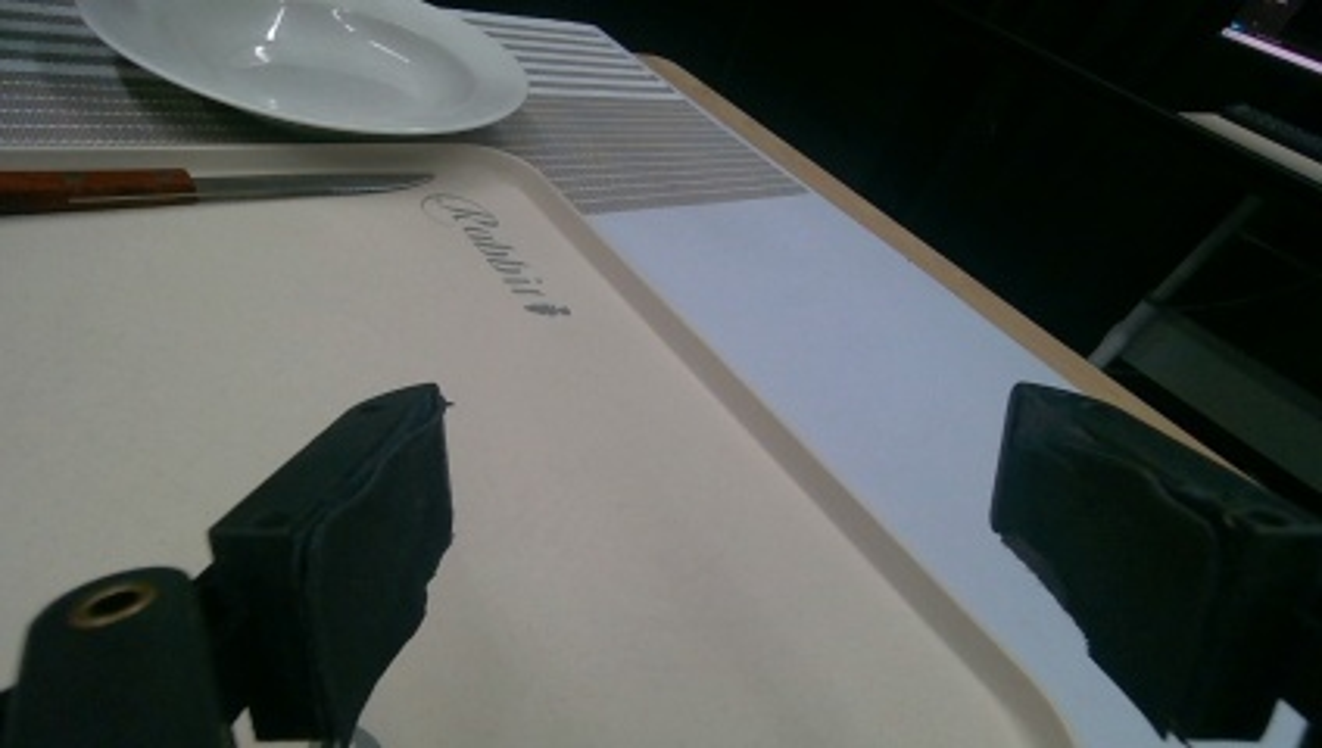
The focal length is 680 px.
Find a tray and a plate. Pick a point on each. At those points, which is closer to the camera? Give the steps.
Tray: pixel (681, 603), depth ≈ 20.7 cm
Plate: pixel (350, 67), depth ≈ 40.0 cm
Compare the depths: 20.7 < 40.0
Closer: tray
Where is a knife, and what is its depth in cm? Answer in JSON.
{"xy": [123, 188], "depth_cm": 25.3}
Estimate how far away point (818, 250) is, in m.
0.43
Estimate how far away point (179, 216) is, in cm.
26.2
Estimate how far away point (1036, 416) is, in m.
0.09
